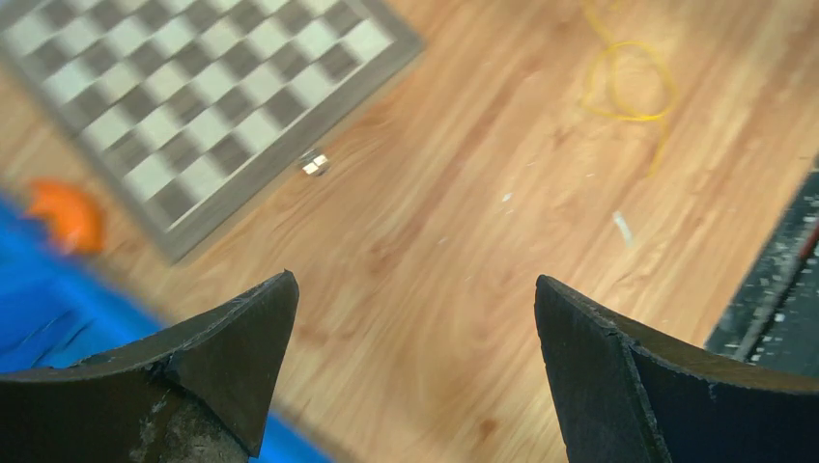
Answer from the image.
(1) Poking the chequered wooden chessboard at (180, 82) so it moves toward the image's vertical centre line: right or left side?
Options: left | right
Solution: left
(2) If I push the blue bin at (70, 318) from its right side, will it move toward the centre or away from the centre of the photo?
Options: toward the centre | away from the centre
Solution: away from the centre
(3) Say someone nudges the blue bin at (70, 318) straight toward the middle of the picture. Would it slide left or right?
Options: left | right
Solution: right
